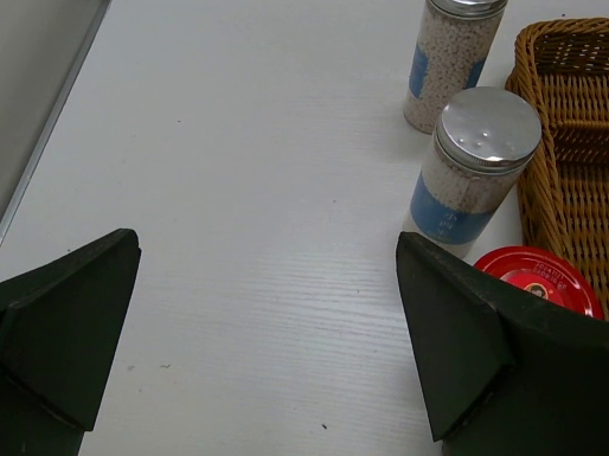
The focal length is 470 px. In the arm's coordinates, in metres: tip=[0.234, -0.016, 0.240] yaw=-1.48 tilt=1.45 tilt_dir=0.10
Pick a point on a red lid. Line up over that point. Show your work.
Red lid: at (539, 273)
Going straight down, the gripper lands at: (290, 379)
Offset right in the image: about 0.132 m
Offset up in the image: about 0.025 m
Image right, in the arm's axes = (cos(yaw), sin(yaw)) = (cos(-1.48), sin(-1.48)) = (0.091, -0.996)
Image up, in the arm's axes = (-sin(yaw), cos(yaw)) = (0.996, 0.091)
Move = offset right * image right + offset up * image up = 0.132 * (0.091, -0.996) + 0.025 * (0.996, 0.091) = (0.037, -0.129) m
Goal = tip + move = (0.234, -0.016) + (0.037, -0.129) = (0.271, -0.145) m
Length of the move = sqrt(0.037^2 + (-0.129)^2) = 0.134 m
Lined up to begin with (within 0.02 m)? 0.134 >= 0.02, so no
